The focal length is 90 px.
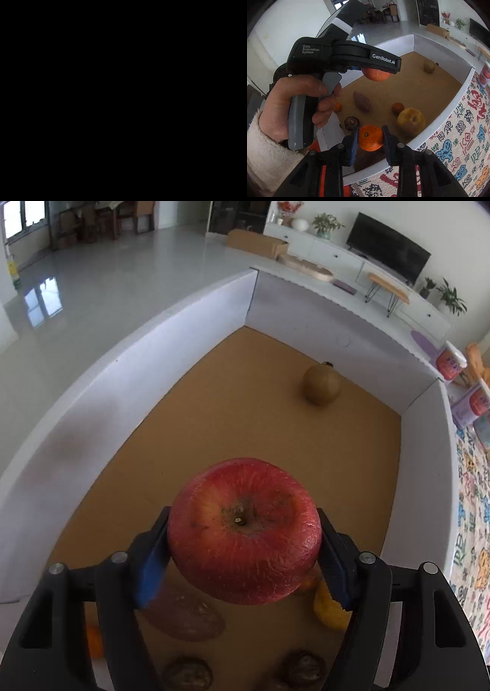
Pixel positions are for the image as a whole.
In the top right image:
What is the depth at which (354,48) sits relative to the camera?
0.07 meters

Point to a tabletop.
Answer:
[463,136]

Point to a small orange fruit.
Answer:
[337, 106]

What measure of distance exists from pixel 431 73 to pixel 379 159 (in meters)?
0.33

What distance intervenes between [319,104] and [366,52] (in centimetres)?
7.6

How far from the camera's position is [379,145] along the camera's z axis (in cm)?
10.2

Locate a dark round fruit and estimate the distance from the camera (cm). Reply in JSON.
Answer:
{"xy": [351, 121], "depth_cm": 23.2}

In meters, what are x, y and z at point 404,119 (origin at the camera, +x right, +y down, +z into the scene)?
(0.067, 0.030, 0.171)

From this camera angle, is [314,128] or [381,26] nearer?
[314,128]

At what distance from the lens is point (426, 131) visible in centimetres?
11.6

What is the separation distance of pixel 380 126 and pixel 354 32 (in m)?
3.82

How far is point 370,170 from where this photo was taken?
109 millimetres

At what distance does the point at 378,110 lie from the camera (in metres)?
0.26

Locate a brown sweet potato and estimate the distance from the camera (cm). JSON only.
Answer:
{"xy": [362, 102], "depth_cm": 25.4}

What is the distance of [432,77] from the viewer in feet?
0.86

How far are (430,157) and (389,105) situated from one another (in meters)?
0.20

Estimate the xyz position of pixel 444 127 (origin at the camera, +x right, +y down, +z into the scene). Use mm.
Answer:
(204, 63, 190)

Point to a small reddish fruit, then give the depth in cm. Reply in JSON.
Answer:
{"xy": [397, 107], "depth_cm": 21.6}

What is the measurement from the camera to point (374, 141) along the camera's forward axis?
0.328ft

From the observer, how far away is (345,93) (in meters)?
0.32

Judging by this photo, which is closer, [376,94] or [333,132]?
[333,132]

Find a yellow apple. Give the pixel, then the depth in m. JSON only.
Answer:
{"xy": [411, 120], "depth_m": 0.165}

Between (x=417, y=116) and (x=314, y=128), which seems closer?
(x=314, y=128)
